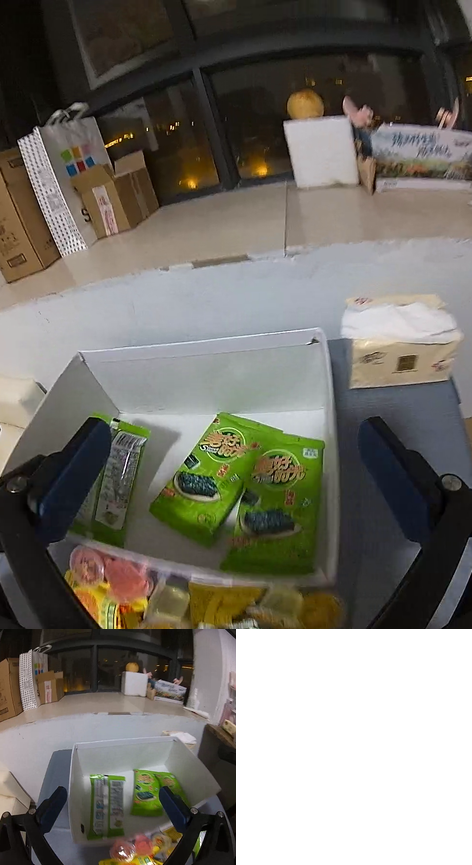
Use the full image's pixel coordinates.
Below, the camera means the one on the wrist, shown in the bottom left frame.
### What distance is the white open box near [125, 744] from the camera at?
The distance between the lens and the white open box near [125, 744] is 28.2 centimeters.

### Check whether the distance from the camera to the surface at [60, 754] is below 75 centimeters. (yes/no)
yes

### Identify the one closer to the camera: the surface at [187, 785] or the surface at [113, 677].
Between the surface at [187, 785] and the surface at [113, 677], the one closer to the camera is the surface at [187, 785].

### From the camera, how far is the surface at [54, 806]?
The distance from the camera to the surface at [54, 806] is 7.1 centimeters.

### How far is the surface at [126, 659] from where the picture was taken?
From where the picture was taken, the surface at [126, 659] is about 70.9 centimeters away.

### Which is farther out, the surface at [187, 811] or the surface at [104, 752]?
Between the surface at [187, 811] and the surface at [104, 752], the greater distance from the camera belongs to the surface at [104, 752].

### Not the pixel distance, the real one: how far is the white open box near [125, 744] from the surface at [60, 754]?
The white open box near [125, 744] and the surface at [60, 754] are 26.6 centimeters apart.

